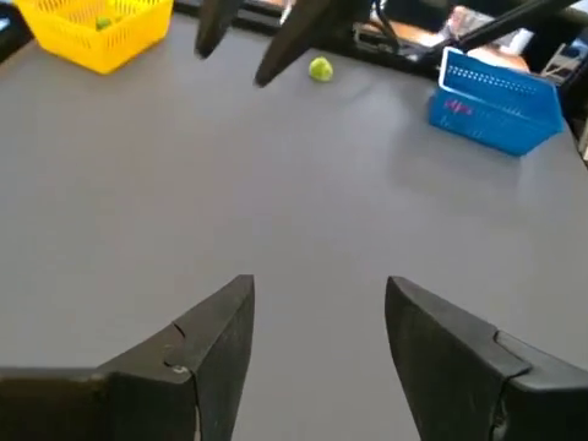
If I drew a straight line from the spot at pixel x=529, y=172 to the spot at pixel x=473, y=224, how long would it be?
(1) 7.5 centimetres
(2) 15.0 centimetres
(2)
Depth reading at the spot at pixel x=529, y=172?
(1) 92.8 centimetres
(2) 49.8 centimetres
(2)
What's the camera depth reading for the spot at pixel x=473, y=224?
(1) 41.3 centimetres
(2) 25.4 centimetres
(1)
Depth of the spot at pixel x=477, y=295 from the viewer?
(1) 9.8 centimetres
(2) 18.6 centimetres
(3) 5.1 centimetres
(4) 35.5 centimetres
(4)
I want to know how far the spot at pixel x=466, y=165 is from the spot at pixel x=90, y=115.
(1) 19.8 centimetres
(2) 42.0 centimetres
(2)
What distance separates the spot at pixel x=349, y=189 from the camera?
(1) 40.6 centimetres
(2) 28.9 centimetres
(1)
From this vantage point, how far off is the spot at pixel x=288, y=299?
(1) 9.5 centimetres
(2) 5.2 centimetres
(3) 17.1 centimetres
(4) 31.0 centimetres
(4)
